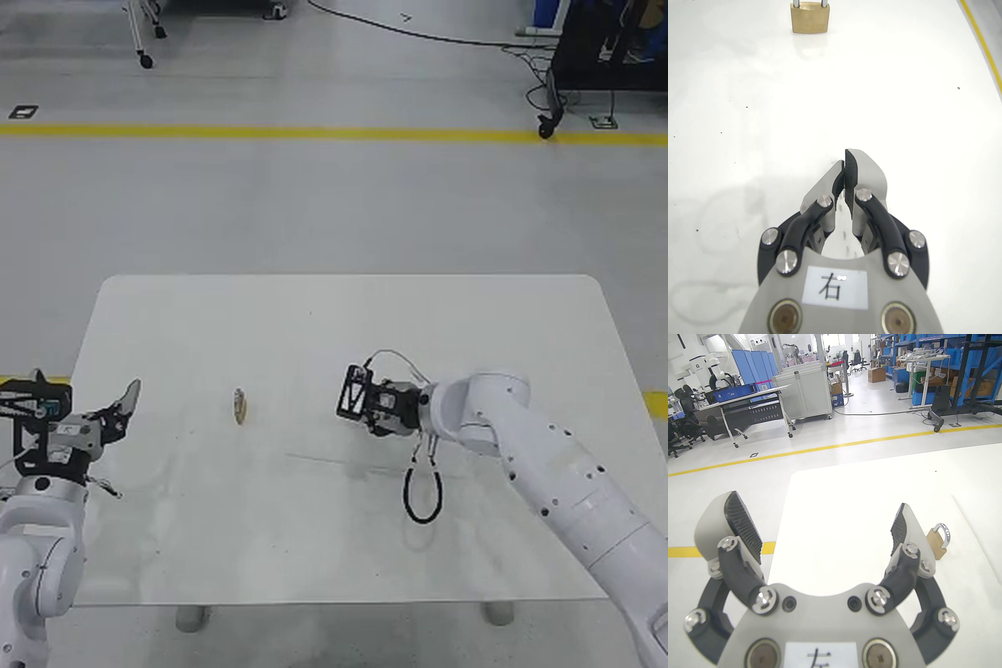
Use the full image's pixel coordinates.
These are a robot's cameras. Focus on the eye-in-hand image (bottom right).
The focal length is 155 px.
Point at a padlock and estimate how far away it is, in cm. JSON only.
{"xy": [937, 542], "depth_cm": 25.3}
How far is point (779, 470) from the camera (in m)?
1.959
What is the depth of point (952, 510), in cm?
31.8
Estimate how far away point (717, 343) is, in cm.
440.7
